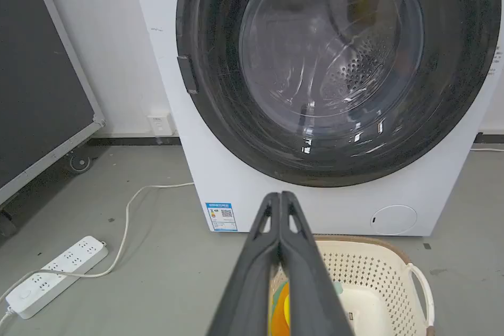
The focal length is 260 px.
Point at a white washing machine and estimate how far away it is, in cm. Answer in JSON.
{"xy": [330, 92], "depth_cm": 51.2}
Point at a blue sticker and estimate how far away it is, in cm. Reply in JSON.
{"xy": [219, 210], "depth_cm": 68.3}
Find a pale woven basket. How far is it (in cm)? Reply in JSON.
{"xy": [372, 268], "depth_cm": 56.9}
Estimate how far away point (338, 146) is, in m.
0.511
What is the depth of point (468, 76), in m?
0.389
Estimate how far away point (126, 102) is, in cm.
111.2
